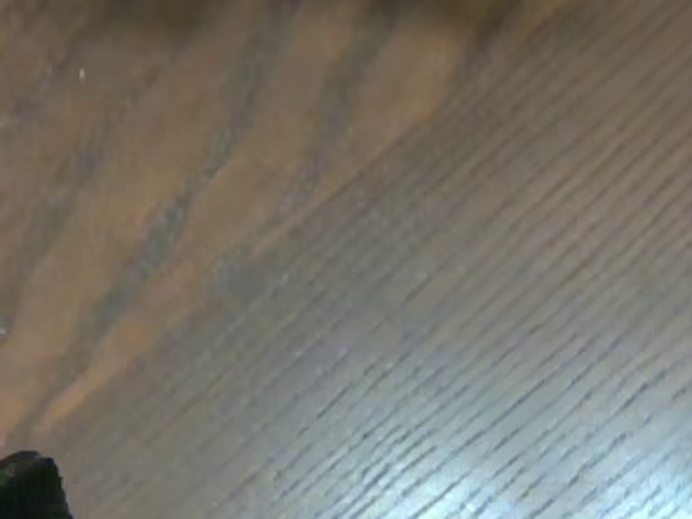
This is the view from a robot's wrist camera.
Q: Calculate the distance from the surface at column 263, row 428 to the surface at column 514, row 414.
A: Roughly 0.065 metres.
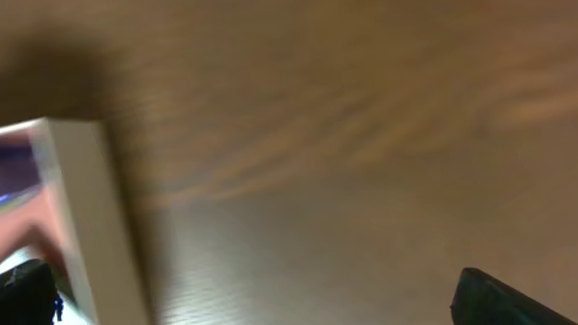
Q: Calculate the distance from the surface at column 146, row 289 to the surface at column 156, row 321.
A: Roughly 0.027 metres.
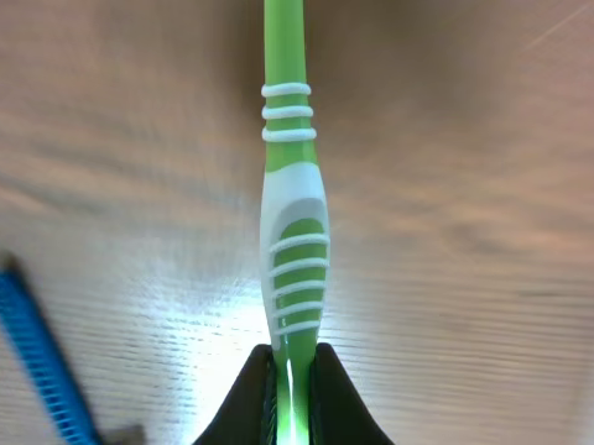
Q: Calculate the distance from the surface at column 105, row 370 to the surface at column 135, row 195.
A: Roughly 0.081 metres.
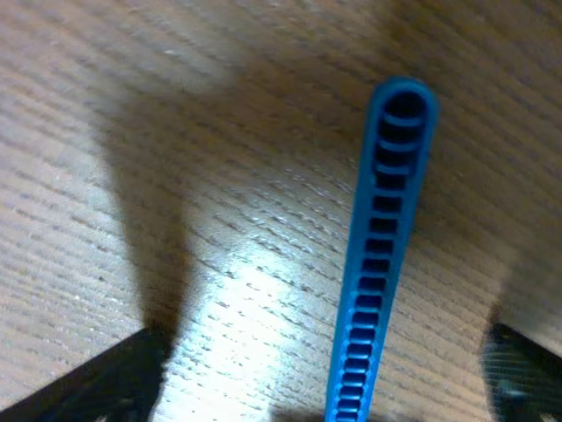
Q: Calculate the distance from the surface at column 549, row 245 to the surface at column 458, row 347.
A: Roughly 0.034 metres.
